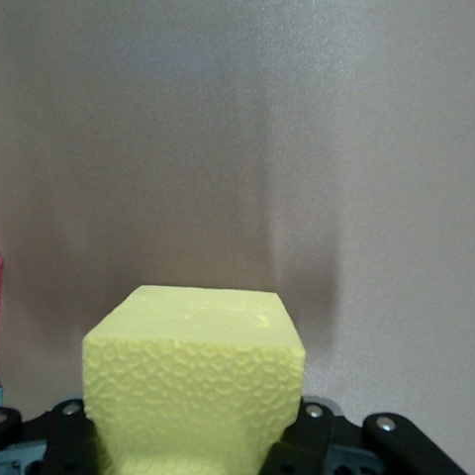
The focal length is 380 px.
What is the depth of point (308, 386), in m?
0.166
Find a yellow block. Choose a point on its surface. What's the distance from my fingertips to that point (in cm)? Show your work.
Where the fingertips would meet: pixel (203, 386), depth ≈ 16.4 cm
Yellow block: pixel (195, 370), depth ≈ 10.2 cm
Forward = object depth - fingertip depth = 10.2 - 16.4 = -6.2 cm
Right of the fingertips ≈ 0.2 cm
Down from the fingertips ≈ -2.8 cm
Straight-line distance = √(forward² + right² + down²) = √((-6.2)² + 0.2² + (-2.8)²) = 6.8 cm
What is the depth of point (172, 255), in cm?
16.4
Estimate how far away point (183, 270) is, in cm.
16.4
